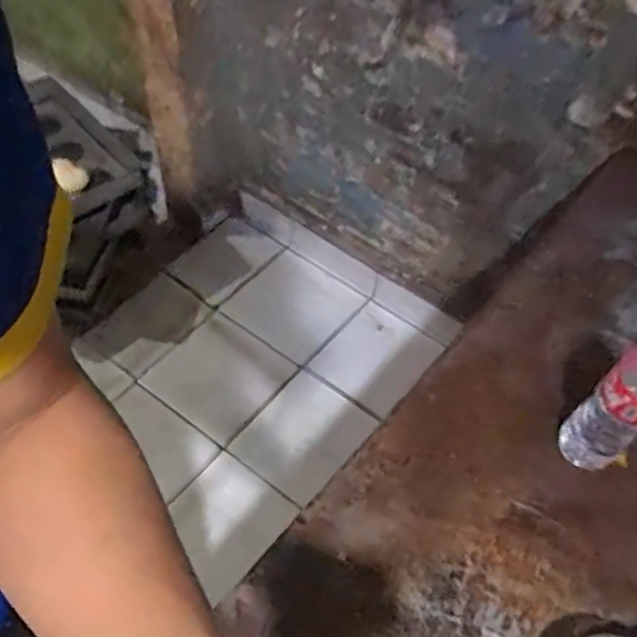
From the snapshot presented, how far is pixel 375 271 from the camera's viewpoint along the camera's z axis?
1.91 metres

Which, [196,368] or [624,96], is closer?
[624,96]

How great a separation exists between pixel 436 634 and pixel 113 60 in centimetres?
198.6

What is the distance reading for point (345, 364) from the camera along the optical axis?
200.5cm

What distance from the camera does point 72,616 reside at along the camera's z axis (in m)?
0.28

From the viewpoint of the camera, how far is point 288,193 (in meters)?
1.96

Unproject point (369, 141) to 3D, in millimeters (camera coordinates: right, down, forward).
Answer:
(122, -417, 1632)

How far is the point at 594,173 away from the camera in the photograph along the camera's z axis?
1.35 meters

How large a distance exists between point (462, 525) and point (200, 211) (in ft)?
5.08

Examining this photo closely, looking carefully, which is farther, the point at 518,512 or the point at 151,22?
the point at 151,22

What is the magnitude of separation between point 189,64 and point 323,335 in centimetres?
82.6

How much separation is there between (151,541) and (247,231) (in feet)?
5.96

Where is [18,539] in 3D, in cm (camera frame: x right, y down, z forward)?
(-13.9, 10.3, 29.8)

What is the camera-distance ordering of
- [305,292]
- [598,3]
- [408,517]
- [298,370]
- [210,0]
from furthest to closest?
1. [305,292]
2. [298,370]
3. [210,0]
4. [598,3]
5. [408,517]

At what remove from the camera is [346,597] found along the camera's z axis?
670 mm

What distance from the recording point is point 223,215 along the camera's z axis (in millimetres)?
2057

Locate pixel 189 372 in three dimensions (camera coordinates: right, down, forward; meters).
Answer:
(-0.350, 0.150, 1.795)

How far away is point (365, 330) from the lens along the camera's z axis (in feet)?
6.45

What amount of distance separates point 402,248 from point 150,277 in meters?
0.74

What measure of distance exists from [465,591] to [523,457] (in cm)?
18.2

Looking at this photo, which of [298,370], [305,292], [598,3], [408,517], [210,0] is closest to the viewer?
[408,517]

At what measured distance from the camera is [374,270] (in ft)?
6.25

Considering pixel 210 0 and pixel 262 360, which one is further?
pixel 262 360
